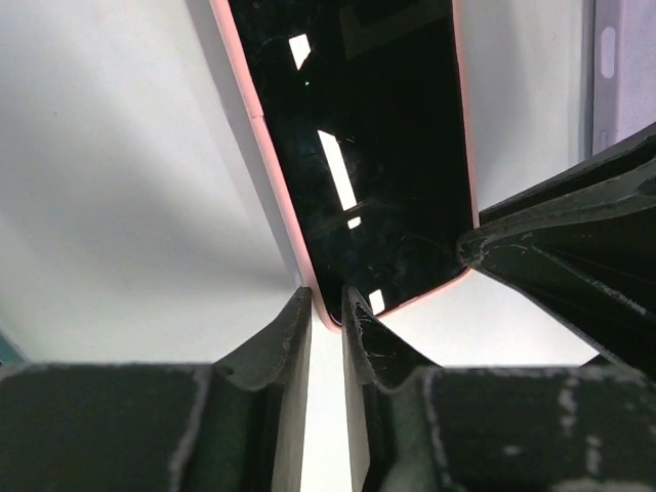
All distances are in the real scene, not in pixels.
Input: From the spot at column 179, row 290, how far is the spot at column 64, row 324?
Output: 1.5 inches
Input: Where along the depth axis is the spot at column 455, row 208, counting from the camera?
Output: 6.3 inches
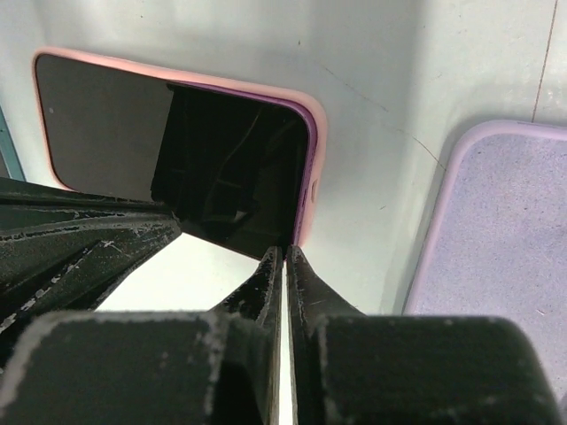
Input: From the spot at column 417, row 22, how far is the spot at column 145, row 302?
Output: 8.5 inches
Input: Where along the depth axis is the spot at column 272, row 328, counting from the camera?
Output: 2.8 inches
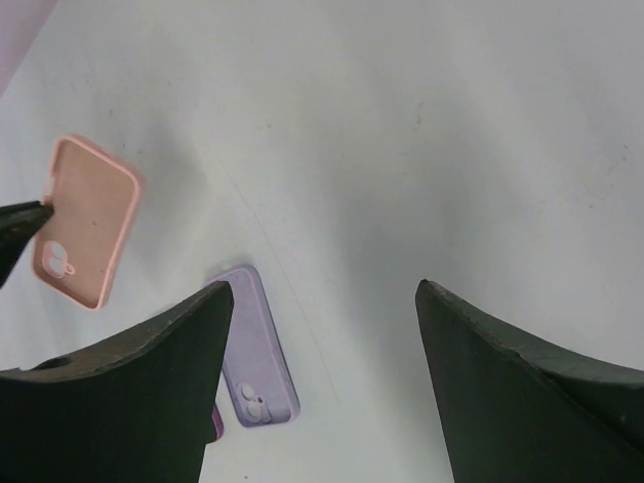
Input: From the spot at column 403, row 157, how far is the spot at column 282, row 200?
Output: 4.6 inches
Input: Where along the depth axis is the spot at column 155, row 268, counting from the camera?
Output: 18.2 inches
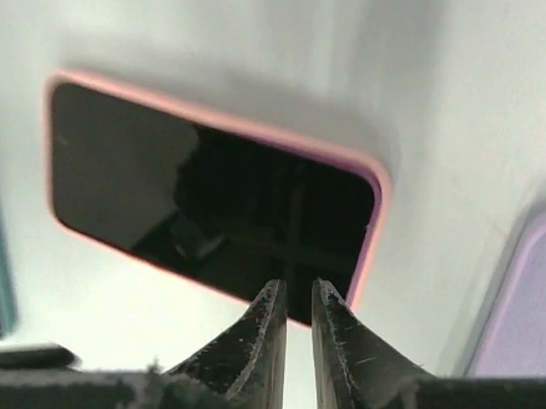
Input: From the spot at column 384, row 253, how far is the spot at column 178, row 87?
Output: 4.2 inches
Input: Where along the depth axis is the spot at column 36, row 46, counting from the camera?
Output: 8.8 inches
